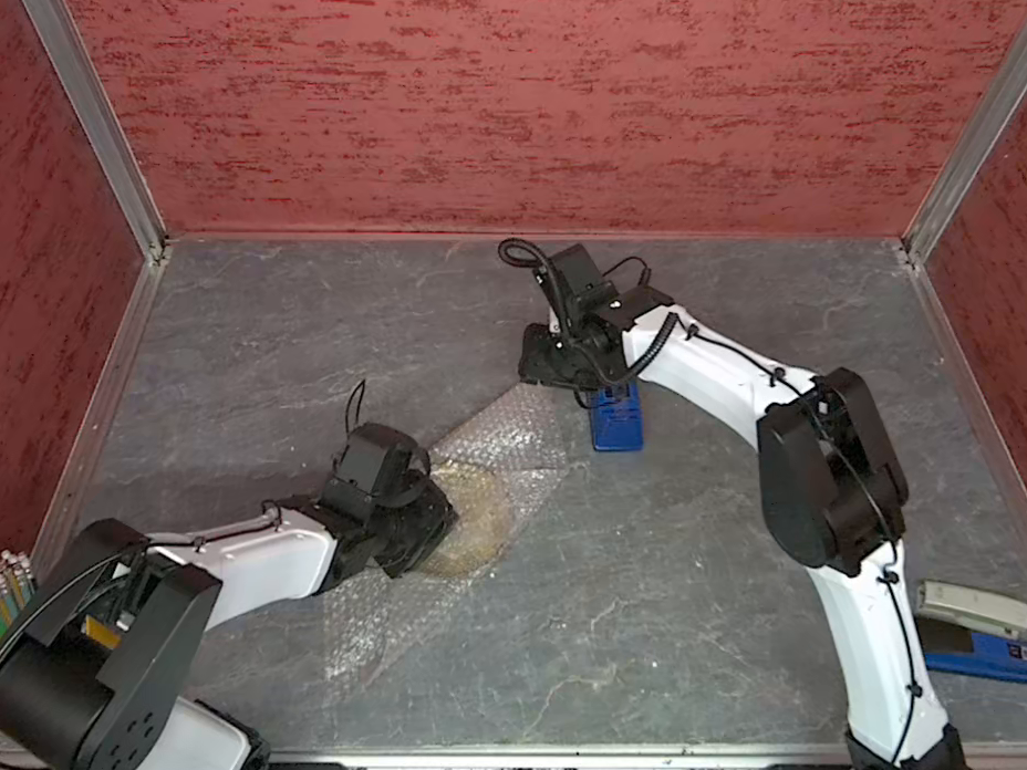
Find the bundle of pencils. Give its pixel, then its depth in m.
(8, 581), 0.716 m
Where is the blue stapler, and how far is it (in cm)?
(992, 657), 81.9 cm
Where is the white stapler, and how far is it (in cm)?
(995, 613), 84.3 cm
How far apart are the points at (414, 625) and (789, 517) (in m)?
0.424
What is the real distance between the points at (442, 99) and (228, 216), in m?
0.409
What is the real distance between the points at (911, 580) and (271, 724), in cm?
71.2
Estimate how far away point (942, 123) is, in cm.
111.2
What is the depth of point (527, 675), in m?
0.837
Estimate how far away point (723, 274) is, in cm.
120.0
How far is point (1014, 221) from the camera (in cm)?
105.5
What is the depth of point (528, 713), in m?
0.813
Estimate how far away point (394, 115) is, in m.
1.088
